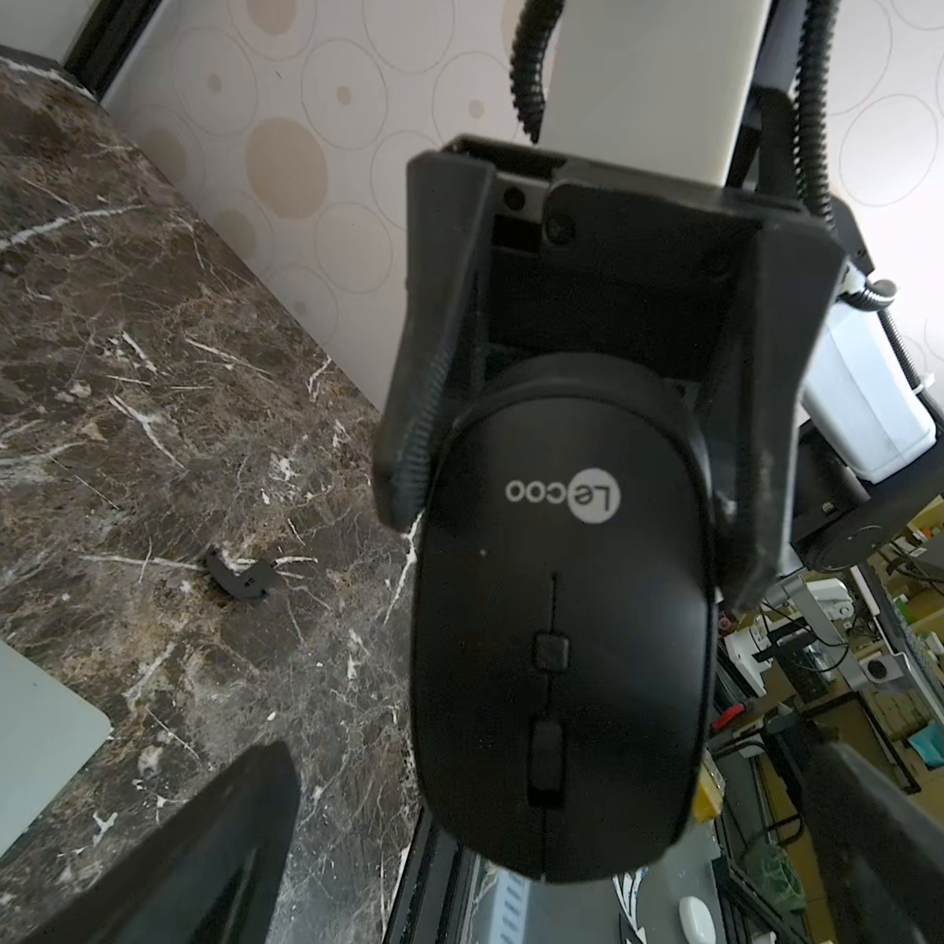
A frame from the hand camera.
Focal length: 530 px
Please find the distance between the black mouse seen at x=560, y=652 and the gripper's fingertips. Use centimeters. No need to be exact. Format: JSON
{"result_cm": 2}
